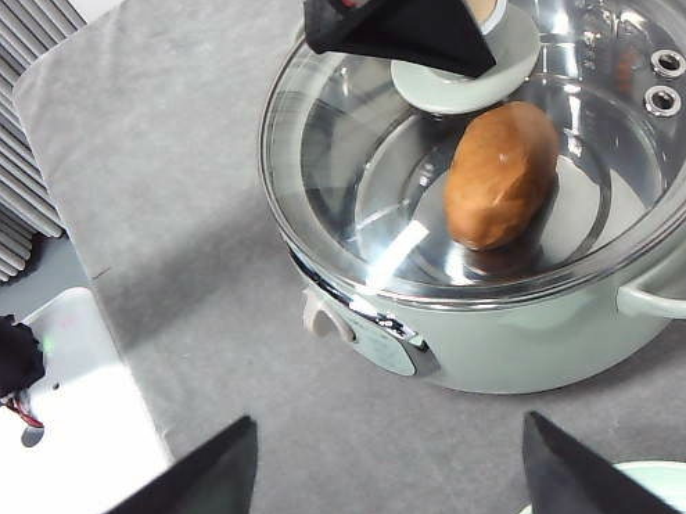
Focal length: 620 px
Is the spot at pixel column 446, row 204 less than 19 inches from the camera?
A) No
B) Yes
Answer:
B)
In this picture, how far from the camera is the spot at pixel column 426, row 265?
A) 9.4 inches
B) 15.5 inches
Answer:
B)
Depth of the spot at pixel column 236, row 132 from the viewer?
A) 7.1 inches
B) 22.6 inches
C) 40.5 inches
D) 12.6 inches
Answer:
B)
